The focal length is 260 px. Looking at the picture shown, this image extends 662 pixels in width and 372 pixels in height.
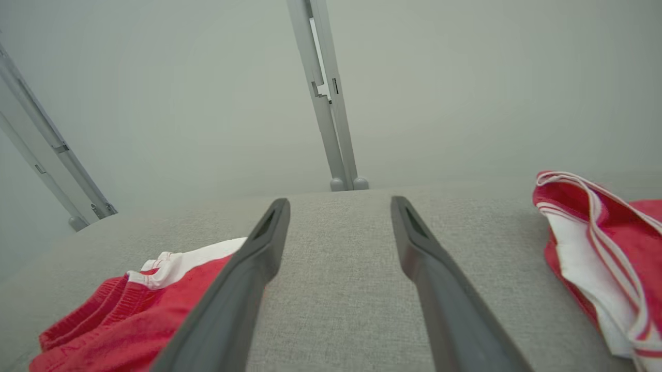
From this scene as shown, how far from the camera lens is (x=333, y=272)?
25.0 centimetres

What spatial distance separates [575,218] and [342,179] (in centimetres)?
54.5

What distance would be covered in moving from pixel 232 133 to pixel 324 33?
371mm

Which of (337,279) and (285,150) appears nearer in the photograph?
(337,279)

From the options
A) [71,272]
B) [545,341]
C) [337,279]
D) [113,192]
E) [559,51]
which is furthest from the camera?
[113,192]

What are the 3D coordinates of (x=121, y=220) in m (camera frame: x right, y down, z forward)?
(-0.416, 0.070, 0.498)

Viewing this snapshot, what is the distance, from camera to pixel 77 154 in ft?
3.089

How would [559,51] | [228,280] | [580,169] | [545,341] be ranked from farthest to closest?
[580,169] → [559,51] → [545,341] → [228,280]

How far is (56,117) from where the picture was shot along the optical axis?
2.847 feet

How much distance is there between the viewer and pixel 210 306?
61 millimetres

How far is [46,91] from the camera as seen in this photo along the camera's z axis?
0.817m

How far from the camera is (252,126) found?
703mm

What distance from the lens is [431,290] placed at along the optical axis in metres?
0.069

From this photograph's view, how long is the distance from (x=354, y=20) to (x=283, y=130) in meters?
0.310

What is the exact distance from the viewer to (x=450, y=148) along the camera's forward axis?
1.939 feet

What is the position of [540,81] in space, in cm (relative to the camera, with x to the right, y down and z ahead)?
(41.1, -20.2, 48.2)

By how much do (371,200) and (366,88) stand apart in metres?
0.322

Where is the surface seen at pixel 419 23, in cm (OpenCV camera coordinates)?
(17.3, -31.2, 48.4)

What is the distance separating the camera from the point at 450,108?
547mm

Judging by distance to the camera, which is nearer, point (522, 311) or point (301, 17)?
point (522, 311)

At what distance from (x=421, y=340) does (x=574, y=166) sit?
0.619m

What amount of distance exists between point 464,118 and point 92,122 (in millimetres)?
1139

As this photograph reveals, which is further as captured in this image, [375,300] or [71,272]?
[71,272]
